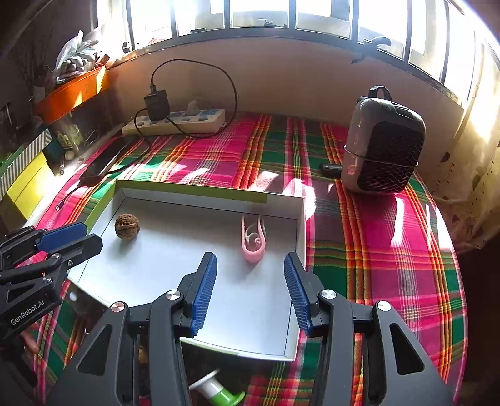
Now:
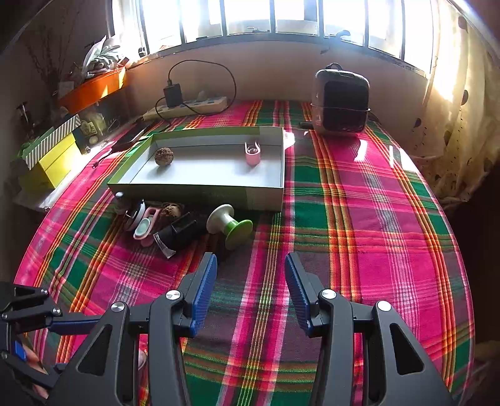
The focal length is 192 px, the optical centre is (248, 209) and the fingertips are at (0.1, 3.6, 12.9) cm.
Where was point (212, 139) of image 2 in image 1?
[196, 201]
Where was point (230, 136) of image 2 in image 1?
[222, 200]
